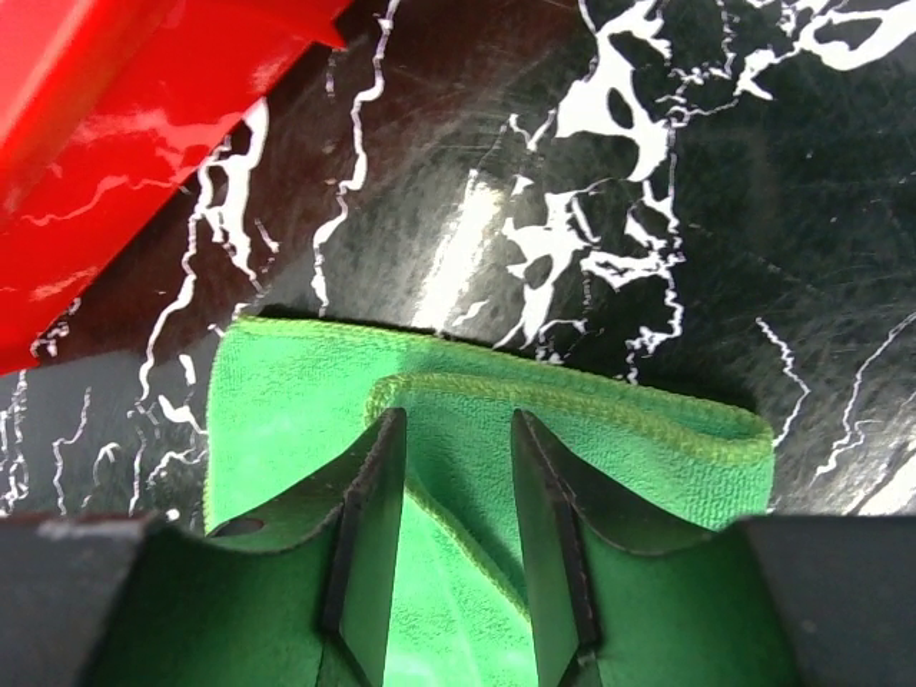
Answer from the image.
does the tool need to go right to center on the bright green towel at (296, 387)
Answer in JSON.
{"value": false}
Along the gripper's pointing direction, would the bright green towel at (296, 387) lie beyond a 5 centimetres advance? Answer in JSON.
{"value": false}
